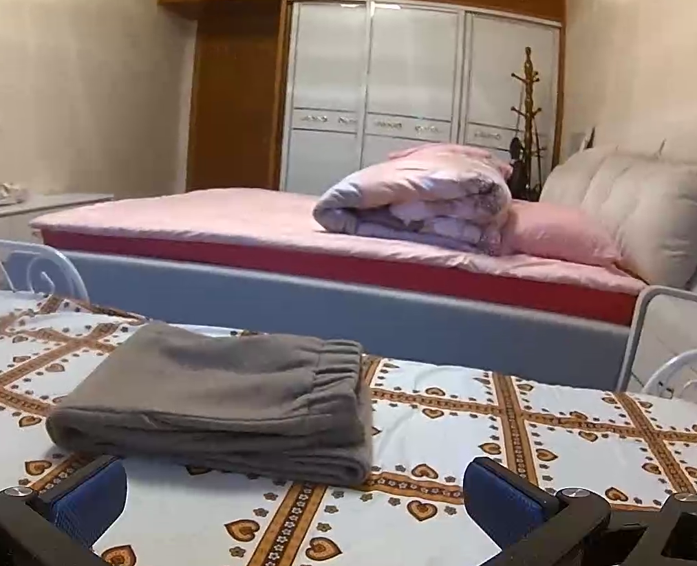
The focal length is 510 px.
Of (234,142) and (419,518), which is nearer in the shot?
(419,518)

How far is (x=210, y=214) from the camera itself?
1.710 m

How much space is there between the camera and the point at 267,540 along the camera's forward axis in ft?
1.107

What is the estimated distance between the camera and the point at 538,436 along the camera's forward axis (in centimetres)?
54.1

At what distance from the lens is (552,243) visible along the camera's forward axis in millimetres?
1503

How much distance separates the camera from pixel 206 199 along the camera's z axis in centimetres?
215.4

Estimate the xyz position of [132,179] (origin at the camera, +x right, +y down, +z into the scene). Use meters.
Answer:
(-1.736, -0.876, 3.879)

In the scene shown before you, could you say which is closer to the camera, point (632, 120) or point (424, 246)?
point (424, 246)

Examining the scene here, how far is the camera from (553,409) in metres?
0.612

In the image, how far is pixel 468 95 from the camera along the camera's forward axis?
3866 mm

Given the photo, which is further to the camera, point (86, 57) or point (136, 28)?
point (136, 28)

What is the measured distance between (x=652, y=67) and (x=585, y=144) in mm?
1130

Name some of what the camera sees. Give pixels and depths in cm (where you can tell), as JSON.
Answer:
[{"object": "folded grey pants", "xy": [221, 406]}, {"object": "pink bed", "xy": [228, 213]}, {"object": "patterned sheet", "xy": [607, 461], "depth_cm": 49.3}]

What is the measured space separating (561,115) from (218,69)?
306.5 centimetres

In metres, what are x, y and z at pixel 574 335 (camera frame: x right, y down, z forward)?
(0.623, 0.132, 1.314)

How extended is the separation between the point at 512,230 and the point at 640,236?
16.55 inches

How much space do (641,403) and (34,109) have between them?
11.106ft

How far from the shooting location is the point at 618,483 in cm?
44.9
